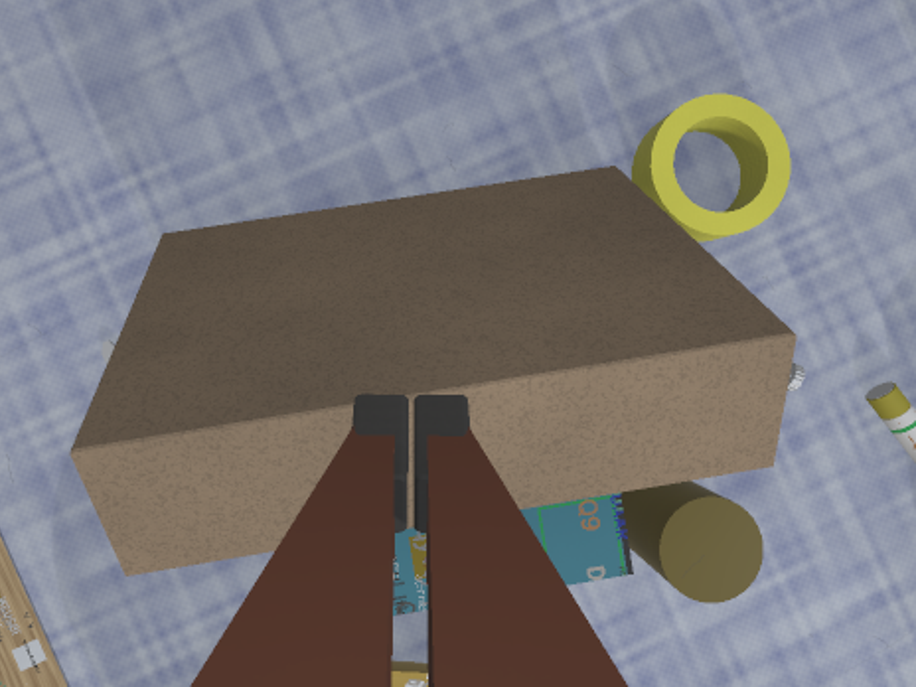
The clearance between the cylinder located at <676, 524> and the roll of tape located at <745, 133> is 0.079 meters.
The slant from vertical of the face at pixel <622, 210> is 32°.
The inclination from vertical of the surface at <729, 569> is 90°.
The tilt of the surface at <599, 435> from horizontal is 32°.
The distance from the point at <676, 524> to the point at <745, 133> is 0.134 meters.
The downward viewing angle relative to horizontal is 84°.
